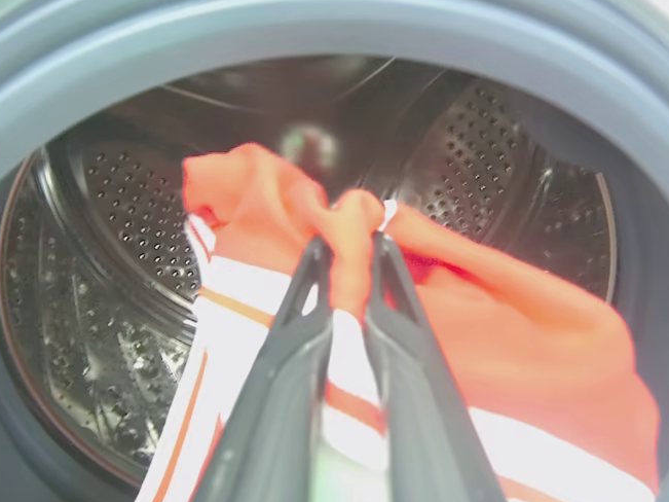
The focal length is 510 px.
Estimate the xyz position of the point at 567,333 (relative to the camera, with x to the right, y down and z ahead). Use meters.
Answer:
(0.054, 0.019, 0.115)

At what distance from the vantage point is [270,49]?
0.410 feet

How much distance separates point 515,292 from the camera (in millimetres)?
115

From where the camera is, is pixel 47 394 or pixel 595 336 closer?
pixel 595 336

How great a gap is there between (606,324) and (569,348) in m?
0.01

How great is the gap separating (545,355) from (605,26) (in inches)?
3.37

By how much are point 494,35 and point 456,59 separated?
11 millimetres

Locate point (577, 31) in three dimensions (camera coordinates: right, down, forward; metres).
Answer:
(0.063, -0.057, 0.124)

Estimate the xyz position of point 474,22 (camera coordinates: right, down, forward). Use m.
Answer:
(0.035, -0.057, 0.121)

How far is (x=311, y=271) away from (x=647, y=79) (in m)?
0.11

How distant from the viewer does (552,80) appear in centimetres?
12.9

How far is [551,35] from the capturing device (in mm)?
124

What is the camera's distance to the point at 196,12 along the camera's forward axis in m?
0.12

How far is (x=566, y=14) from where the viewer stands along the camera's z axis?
4.79 inches

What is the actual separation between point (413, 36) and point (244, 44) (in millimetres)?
43

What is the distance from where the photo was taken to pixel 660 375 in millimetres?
219

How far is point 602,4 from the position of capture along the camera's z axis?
0.12 metres

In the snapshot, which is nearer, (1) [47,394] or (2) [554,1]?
(2) [554,1]

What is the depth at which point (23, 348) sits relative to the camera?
0.25 metres

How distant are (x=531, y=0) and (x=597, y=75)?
27 mm
